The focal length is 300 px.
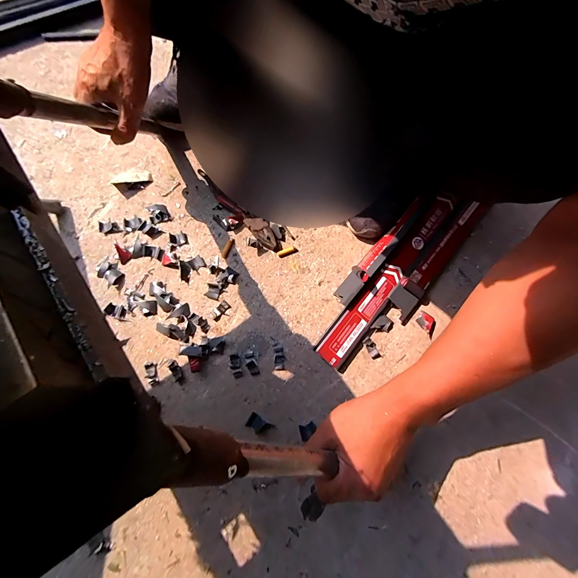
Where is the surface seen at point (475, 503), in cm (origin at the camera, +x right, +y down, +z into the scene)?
(25.6, 29.3, 41.5)

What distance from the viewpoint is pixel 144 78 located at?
379 mm

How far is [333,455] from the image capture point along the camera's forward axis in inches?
11.96

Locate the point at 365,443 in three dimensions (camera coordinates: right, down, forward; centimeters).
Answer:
(7.3, 14.8, 29.0)

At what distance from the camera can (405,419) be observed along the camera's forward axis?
0.296 m

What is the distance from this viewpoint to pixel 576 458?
0.429m

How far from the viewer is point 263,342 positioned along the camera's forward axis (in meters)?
0.484

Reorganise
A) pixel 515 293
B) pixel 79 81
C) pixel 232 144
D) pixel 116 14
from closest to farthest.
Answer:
pixel 515 293 < pixel 116 14 < pixel 79 81 < pixel 232 144

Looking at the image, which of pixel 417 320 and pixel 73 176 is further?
pixel 73 176

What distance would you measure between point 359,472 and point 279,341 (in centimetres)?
23.5

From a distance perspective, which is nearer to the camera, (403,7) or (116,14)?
(403,7)

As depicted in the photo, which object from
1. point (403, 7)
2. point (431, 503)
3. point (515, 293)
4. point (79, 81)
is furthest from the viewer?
point (431, 503)

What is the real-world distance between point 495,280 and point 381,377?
24.8 centimetres

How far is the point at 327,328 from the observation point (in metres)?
0.489

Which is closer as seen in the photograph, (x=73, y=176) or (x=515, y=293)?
(x=515, y=293)

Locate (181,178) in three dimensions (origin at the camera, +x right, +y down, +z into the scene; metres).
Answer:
(-0.200, -0.205, 0.563)

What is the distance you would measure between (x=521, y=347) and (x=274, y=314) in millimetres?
329

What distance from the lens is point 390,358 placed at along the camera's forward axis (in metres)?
0.476

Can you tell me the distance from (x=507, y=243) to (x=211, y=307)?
0.498 metres

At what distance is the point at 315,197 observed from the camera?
0.545 meters

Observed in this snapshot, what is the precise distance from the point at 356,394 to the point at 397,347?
9.9 centimetres

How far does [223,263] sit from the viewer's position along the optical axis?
1.716 ft

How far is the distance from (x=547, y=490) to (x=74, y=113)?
0.786m
